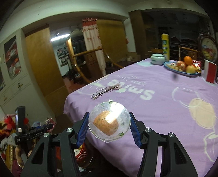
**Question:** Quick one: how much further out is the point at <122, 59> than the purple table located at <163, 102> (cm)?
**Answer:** 220.9 centimeters behind.

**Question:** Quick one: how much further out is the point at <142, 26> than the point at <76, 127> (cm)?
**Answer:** 161.0 centimeters behind.

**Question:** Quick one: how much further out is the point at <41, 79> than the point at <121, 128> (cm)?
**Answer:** 107.6 centimeters behind.

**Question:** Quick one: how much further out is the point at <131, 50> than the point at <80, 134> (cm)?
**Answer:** 235.2 centimeters behind.

